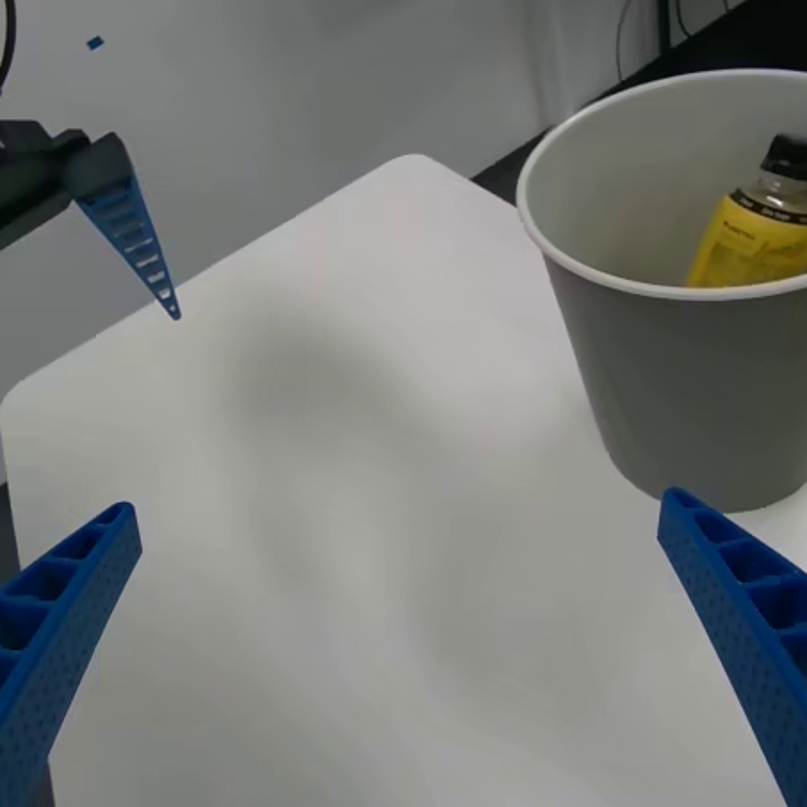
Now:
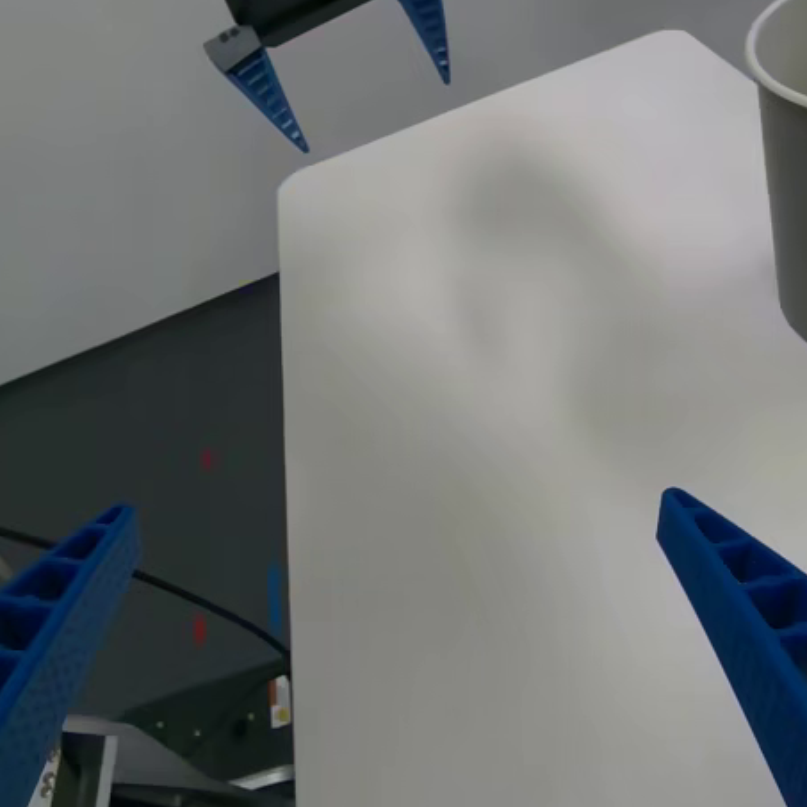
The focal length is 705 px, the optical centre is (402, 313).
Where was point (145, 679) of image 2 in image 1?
out of view
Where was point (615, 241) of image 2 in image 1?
[413, 406]
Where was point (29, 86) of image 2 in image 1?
out of view
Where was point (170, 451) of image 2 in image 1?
out of view
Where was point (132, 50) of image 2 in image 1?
out of view
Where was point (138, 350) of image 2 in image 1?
out of view
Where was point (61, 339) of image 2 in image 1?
out of view
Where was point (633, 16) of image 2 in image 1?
[362, 128]
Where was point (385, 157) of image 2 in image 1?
[129, 344]
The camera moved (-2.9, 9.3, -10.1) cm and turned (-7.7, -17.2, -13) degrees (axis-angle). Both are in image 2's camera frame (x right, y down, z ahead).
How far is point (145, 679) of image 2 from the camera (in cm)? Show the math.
Match in image 1: out of view, so can't triangulate
Estimated depth: about 132.2 cm
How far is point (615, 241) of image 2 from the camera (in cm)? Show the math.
Match in image 1: (413, 406)
Lens distortion: small
Corrected for the turn = (413, 406) rotated by (7.7, 17.2, 13) degrees = (618, 338)
Parallax in y = 338 - 241 = 97 px
Pixels from centre = 338 - 313 = 25 px
Depth = (focal length * move down - pixels from centre * move ahead) / parallax = (705 * 9.3 - 25 * (-10.1)) / 97 = (6556.5 - (-252.5)) / 97 = 6809 / 97 = 70.2 cm
